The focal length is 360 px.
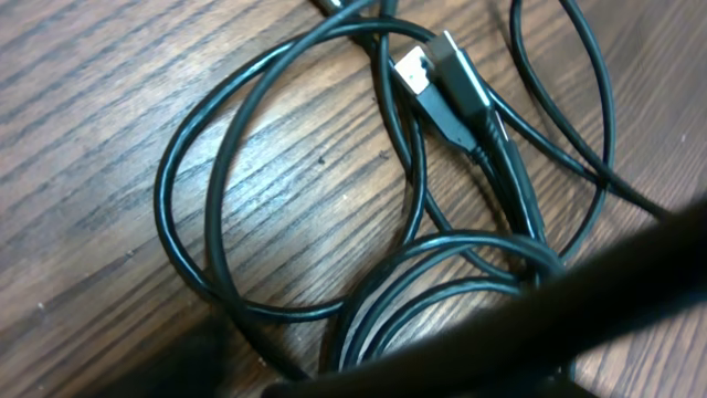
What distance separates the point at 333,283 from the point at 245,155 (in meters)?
0.052

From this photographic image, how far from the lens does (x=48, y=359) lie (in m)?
0.094

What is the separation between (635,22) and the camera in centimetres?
19.8

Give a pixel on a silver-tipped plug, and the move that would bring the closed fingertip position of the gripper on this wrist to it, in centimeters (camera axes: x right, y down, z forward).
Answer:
[421,66], offset (2.5, -8.1, 3.2)

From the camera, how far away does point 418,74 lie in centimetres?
12.7

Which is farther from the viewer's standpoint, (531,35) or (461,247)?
(531,35)

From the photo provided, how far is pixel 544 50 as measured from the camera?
0.171 m

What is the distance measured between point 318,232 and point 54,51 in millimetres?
95

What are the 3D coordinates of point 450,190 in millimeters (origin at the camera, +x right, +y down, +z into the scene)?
(38, -3, 143)

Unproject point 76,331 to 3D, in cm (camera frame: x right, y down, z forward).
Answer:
(-7.6, 3.6, 9.7)

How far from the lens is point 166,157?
108 mm

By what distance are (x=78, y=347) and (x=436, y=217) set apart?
118mm

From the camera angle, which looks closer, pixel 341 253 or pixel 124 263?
pixel 124 263

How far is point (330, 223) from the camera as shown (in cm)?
12.5

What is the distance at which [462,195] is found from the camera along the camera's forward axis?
0.144 m

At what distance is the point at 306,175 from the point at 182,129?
0.135 feet

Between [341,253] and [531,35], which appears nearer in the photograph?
[341,253]

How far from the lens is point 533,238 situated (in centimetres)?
13.4
